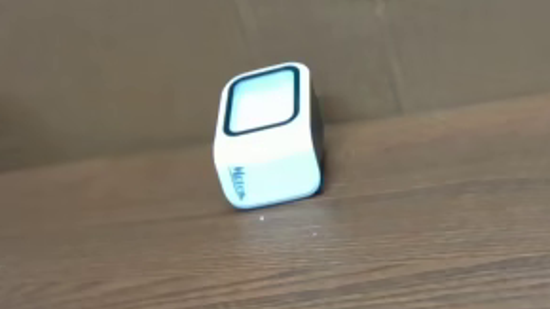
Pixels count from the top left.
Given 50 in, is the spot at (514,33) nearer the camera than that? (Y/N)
Y

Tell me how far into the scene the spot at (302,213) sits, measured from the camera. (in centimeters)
The spot at (302,213) sits about 52.0 cm away.

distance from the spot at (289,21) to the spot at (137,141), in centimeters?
About 27.1 cm, straight-line.

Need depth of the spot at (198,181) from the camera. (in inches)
That's 25.6 in.

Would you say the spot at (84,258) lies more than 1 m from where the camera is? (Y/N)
N

